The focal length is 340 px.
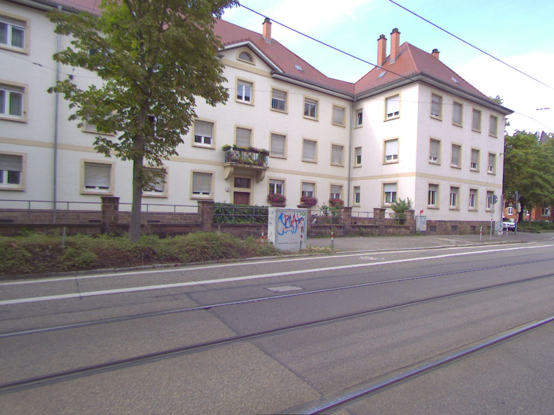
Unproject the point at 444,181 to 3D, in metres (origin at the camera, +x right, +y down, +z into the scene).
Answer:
(12.15, -1.81, 24.17)

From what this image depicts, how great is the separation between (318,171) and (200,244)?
16850 millimetres

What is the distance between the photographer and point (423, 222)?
73.4 feet

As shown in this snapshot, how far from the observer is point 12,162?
16169mm

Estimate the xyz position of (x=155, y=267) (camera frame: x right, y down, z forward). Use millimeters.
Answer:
(-2969, 1409, 8513)

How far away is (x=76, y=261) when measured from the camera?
7.97 m

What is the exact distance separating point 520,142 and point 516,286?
34900 millimetres

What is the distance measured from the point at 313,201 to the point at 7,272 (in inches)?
777

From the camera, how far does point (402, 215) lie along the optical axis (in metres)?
22.2

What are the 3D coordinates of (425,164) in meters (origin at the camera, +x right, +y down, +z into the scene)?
(10.19, -2.87, 22.89)

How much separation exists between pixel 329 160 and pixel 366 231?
26.2 ft

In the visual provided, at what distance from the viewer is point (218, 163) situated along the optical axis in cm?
2127

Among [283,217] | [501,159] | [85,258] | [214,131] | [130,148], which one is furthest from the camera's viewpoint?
[501,159]

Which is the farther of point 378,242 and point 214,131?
point 214,131

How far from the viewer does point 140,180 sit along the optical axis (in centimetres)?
941

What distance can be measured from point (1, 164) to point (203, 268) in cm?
1335

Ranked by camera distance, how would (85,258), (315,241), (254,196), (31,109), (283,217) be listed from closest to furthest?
(85,258), (283,217), (315,241), (31,109), (254,196)

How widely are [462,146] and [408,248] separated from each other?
15.4 metres

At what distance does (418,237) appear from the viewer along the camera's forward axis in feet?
62.7

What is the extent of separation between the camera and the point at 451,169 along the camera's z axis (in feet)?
80.9

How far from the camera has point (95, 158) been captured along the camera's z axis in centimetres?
1774

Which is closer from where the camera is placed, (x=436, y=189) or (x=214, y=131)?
(x=214, y=131)

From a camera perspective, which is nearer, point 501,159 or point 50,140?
point 50,140
